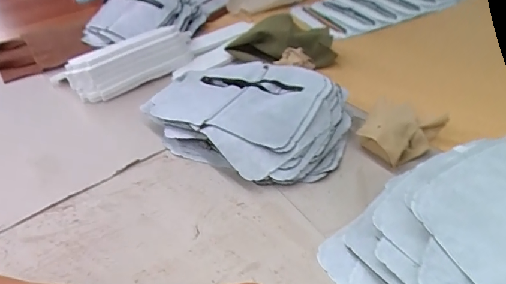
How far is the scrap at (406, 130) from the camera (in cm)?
42.5
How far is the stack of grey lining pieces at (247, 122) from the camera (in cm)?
47.4
